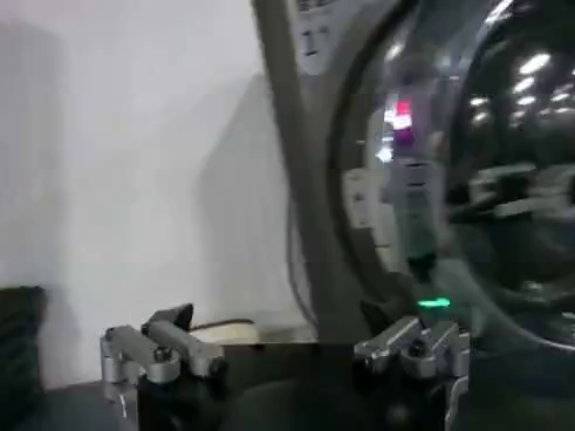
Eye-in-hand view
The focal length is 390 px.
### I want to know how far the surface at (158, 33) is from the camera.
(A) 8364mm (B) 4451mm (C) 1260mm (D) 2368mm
(C) 1260mm

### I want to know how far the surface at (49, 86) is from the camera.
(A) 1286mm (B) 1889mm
(A) 1286mm

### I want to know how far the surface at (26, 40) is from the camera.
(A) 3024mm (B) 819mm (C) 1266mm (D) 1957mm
(C) 1266mm

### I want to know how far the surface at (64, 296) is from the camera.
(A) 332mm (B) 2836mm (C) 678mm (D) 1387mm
(D) 1387mm

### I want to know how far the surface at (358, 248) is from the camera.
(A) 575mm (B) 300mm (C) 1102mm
(A) 575mm

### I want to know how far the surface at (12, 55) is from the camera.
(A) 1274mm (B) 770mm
(A) 1274mm

